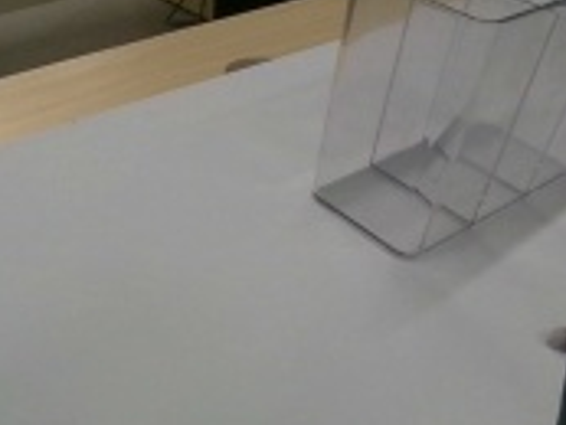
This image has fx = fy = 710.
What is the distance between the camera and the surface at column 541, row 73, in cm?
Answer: around 28.7 centimetres
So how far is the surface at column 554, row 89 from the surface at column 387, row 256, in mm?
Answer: around 90 millimetres
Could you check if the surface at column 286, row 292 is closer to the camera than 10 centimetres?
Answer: no
